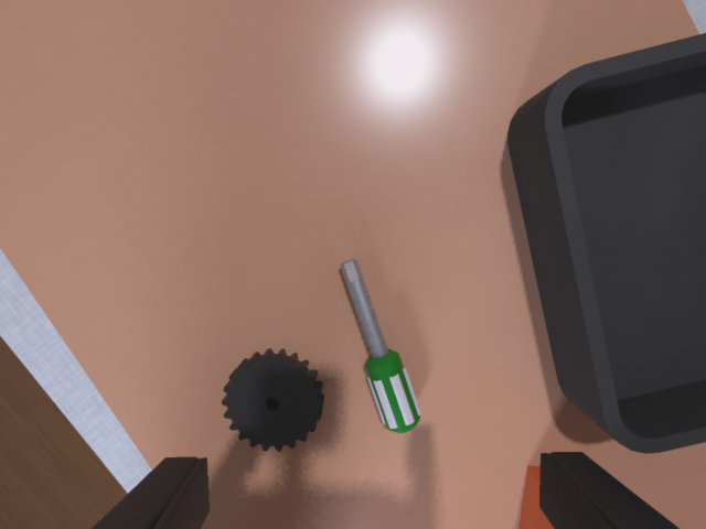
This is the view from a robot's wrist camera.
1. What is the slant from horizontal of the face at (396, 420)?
8 deg
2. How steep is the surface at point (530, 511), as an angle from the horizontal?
90 deg
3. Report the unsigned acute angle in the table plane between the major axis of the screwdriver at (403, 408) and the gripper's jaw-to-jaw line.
72 deg
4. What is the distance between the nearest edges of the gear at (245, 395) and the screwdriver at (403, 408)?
2.5 cm
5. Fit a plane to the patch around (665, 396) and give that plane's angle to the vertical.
0 deg
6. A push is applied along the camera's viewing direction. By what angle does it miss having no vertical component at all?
84 deg
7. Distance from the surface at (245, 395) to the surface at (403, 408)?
8.0 cm
